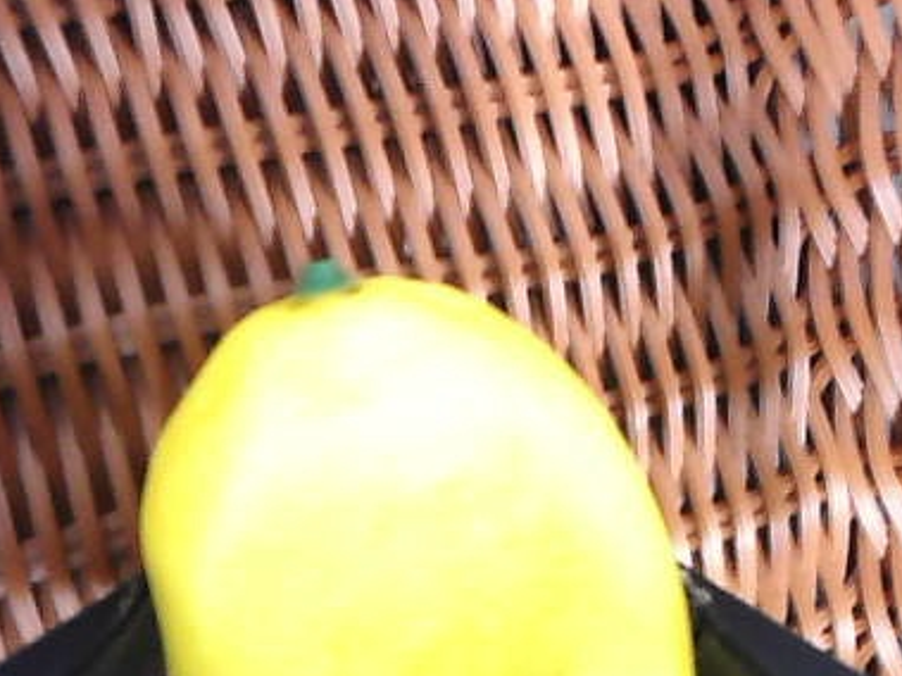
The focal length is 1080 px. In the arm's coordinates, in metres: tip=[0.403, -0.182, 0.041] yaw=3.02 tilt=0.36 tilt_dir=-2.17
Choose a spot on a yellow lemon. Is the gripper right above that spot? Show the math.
Yellow lemon: at (420, 639)
Where the gripper would land: (414, 598)
Error right in the image ~ -0.005 m
Error up in the image ~ 0.004 m
Image right, in the arm's axes = (cos(yaw), sin(yaw)) = (cos(3.02), sin(3.02)) = (-0.993, 0.121)
Image up, in the arm's axes = (-sin(yaw), cos(yaw)) = (-0.121, -0.993)
Move = error right * image right + error up * image up = -0.005 * (-0.993, 0.121) + 0.004 * (-0.121, -0.993) = (0.004, -0.005) m
Goal = tip + move = (0.403, -0.182) + (0.004, -0.005) = (0.407, -0.187) m
Distance to move = sqrt(0.004**2 + (-0.005)**2) = 0.006 m
Lined up (within 0.02 m)? 0.006 < 0.02, so yes
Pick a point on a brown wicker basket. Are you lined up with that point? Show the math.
Brown wicker basket: at (705, 167)
Where the gripper would land: (414, 598)
Error right in the image ~ 0.047 m
Error up in the image ~ 0.056 m
Image right, in the arm's axes = (cos(yaw), sin(yaw)) = (cos(3.02), sin(3.02)) = (-0.993, 0.121)
Image up, in the arm's axes = (-sin(yaw), cos(yaw)) = (-0.121, -0.993)
Move = error right * image right + error up * image up = 0.047 * (-0.993, 0.121) + 0.056 * (-0.121, -0.993) = (-0.053, -0.050) m
Goal = tip + move = (0.403, -0.182) + (-0.053, -0.050) = (0.350, -0.232) m
Distance to move = sqrt((-0.053)**2 + (-0.050)**2) = 0.073 m
Lined up (within 0.02 m)? 0.073 >= 0.02, so no
